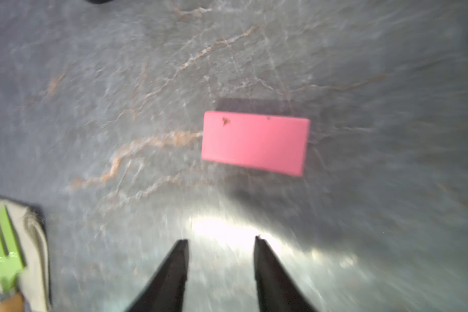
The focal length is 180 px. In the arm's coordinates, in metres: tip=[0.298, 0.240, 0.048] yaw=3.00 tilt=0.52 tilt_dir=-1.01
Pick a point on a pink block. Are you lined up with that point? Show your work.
Pink block: at (262, 142)
Spot straight below the gripper: (235, 224)
Offset right in the image ≈ 0.019 m
Offset up in the image ≈ 0.055 m
Image right, in the arm's axes = (cos(yaw), sin(yaw)) = (cos(3.00), sin(3.00)) = (-0.990, 0.141)
Image up, in the arm's axes = (-sin(yaw), cos(yaw)) = (-0.141, -0.990)
Move = offset right × image right + offset up × image up = 0.019 × (-0.990, 0.141) + 0.055 × (-0.141, -0.990) = (-0.027, -0.052) m
Goal = tip + move = (0.298, 0.240) + (-0.027, -0.052) = (0.271, 0.188) m
Distance to move = √((-0.027)² + (-0.052)²) = 0.059 m
Lined up (within 0.02 m)? 0.059 ≥ 0.02, so no
